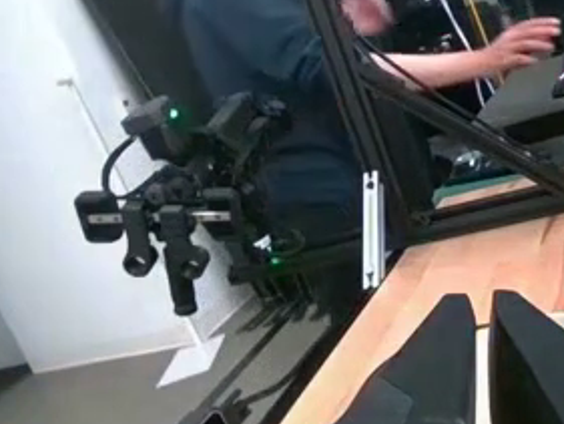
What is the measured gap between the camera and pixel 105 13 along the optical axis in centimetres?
313.6

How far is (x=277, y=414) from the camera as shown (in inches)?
21.82

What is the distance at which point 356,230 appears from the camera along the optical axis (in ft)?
2.938

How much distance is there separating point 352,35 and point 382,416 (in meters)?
0.737

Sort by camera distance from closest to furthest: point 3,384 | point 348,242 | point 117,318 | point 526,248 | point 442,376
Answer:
point 442,376
point 526,248
point 348,242
point 117,318
point 3,384

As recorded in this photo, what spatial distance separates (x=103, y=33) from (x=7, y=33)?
1.289ft

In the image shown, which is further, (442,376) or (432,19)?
(432,19)

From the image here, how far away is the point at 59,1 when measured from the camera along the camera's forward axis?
3.076 metres

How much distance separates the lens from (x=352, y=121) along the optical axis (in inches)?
30.91

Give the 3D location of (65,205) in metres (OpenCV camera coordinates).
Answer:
(-1.011, -0.030, 3.400)

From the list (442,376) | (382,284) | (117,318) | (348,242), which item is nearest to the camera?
(442,376)

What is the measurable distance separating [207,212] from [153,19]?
2569mm

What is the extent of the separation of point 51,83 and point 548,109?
2.626 metres

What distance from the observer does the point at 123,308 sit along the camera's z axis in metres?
3.530

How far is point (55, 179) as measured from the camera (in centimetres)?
336.3

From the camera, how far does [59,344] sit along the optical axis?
3772mm

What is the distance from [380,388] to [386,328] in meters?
0.568

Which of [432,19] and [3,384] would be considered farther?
[3,384]

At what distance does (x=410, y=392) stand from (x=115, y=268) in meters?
3.483

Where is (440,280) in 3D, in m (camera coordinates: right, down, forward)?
(0.170, 0.073, 0.682)

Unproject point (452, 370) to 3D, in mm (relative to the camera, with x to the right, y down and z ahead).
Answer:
(20, 18, 73)

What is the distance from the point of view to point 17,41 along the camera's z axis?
3.151 meters

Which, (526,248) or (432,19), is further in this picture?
(432,19)
